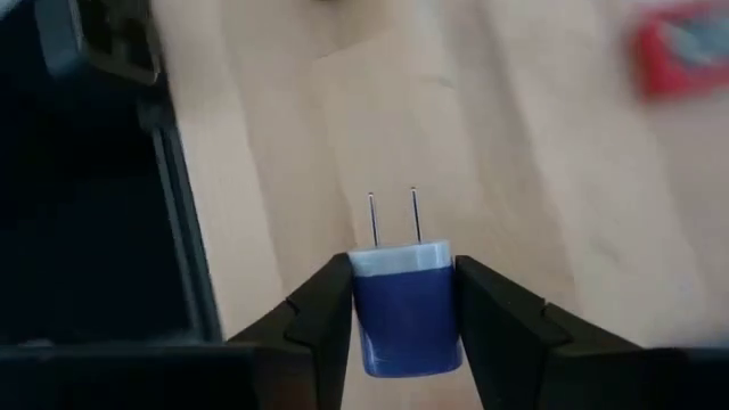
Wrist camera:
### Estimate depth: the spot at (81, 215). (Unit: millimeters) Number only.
249

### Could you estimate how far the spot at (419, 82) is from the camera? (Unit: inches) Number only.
7

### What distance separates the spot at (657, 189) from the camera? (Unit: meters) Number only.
0.15

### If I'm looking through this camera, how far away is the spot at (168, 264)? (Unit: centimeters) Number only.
23

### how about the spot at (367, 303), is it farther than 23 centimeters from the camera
no

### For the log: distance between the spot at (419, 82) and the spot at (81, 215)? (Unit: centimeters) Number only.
24

